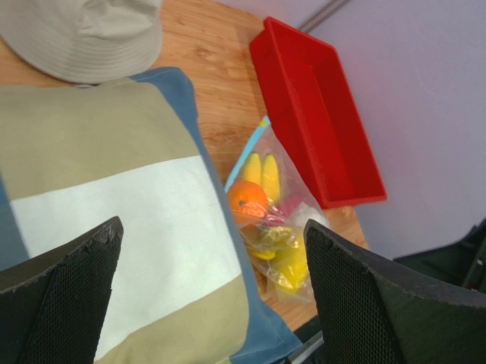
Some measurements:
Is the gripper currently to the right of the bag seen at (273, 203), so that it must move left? Nope.
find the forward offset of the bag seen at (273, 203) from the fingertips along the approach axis ~234 millimetres.
